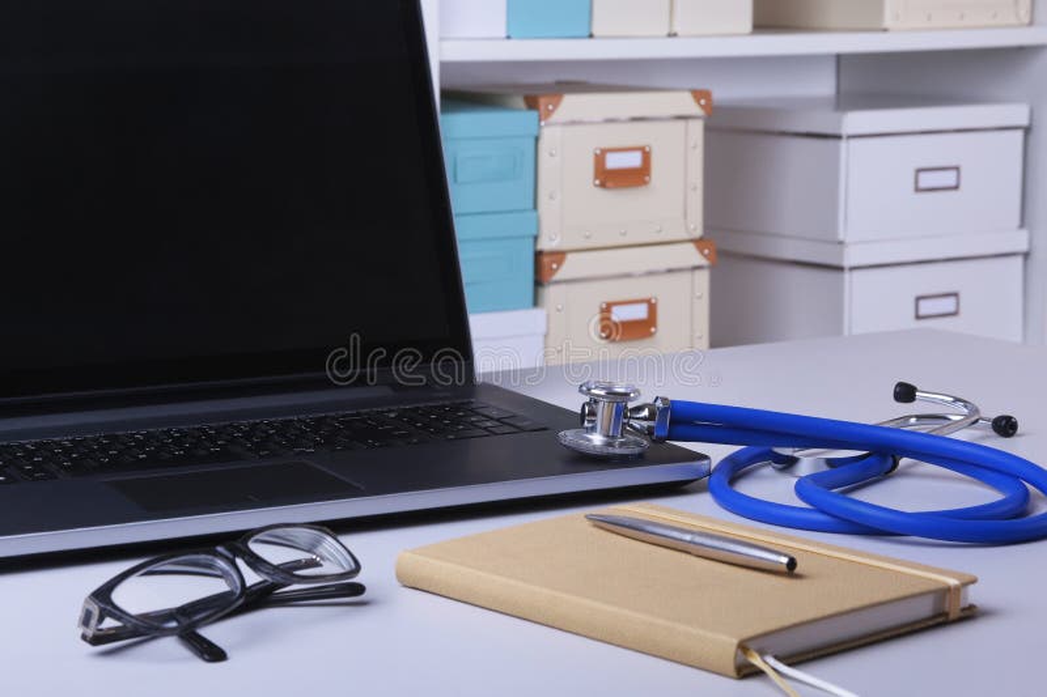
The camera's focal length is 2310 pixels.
Of the white archive box at (865, 166) and the spot at pixel (279, 117), which one is farther from the camera? The white archive box at (865, 166)
At what distance from the camera does the silver pen at (698, 543) appear? No need to be exact. ~104 cm
Depth to the tan notebook cover at (672, 586), please. No need to be exact. ~100 cm
How far away from the viewer does the eyeglass lens at (178, 591) sit? No need to be exact. ~104 cm
What's the depth of the eyeglasses at (219, 587) in this frame? No need to be exact. ~104 cm
How much is the distance from the white archive box at (865, 166) to the eyeglasses at (219, 587)? No need to be exact. ~193 cm
More than 150 cm between the camera and the spot at pixel (872, 277)? Yes
Please tell me the depth of the spot at pixel (563, 284) as seen from the camera. No need to be exact. ~259 cm
